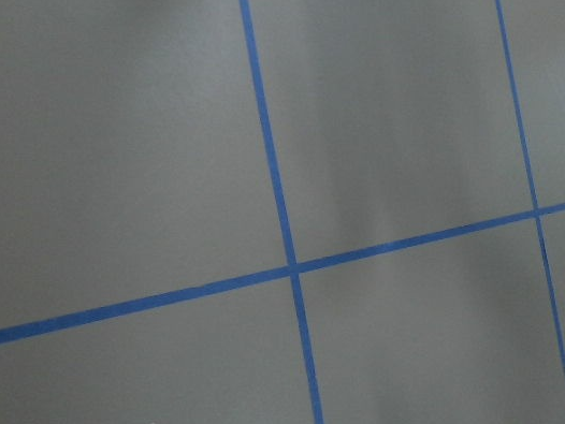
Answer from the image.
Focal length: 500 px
The camera sees the spot at pixel (157,53) at a depth of 0.429 m.
The camera sees the spot at pixel (192,293) at a depth of 0.418 m.
The camera sees the spot at pixel (313,307) at a depth of 0.477 m.
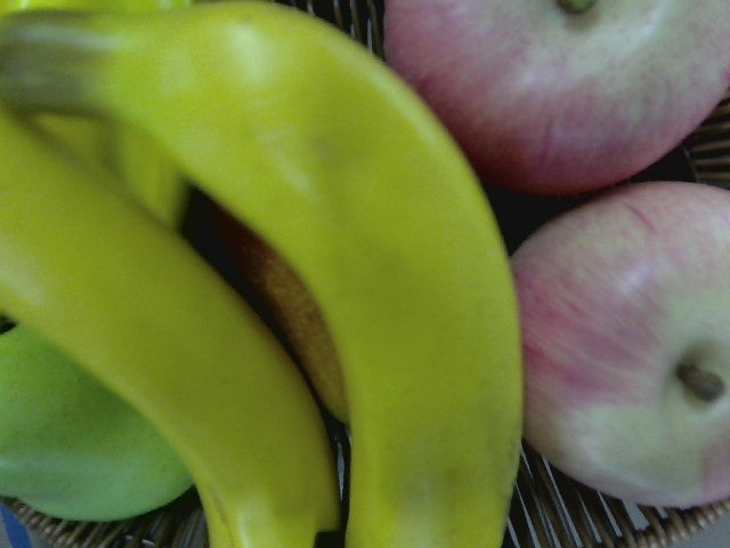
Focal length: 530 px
The camera sees the spot at pixel (306,131) at a depth of 0.087 m.
The camera sees the spot at pixel (378,142) at a depth of 0.089 m.
The camera sees the spot at pixel (463,43) at a depth of 0.112 m.
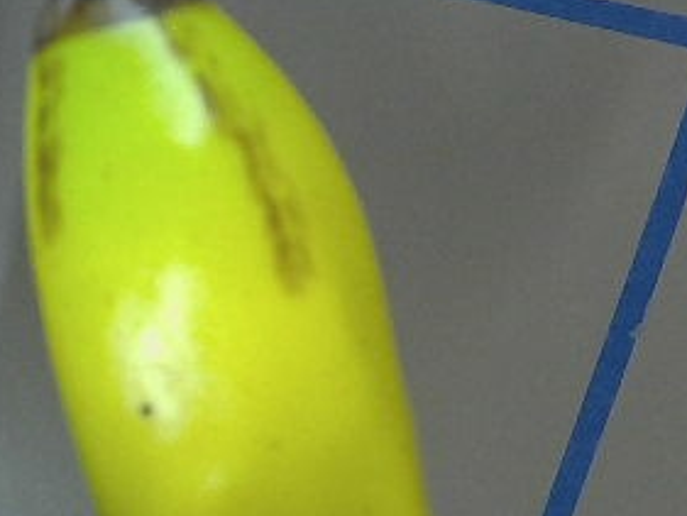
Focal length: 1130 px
The camera sees the spot at pixel (526,434) at a depth of 0.428 m.
The camera sees the spot at pixel (152,101) at a depth of 0.110 m.
The camera sees the spot at pixel (218,311) at a depth of 0.125 m.
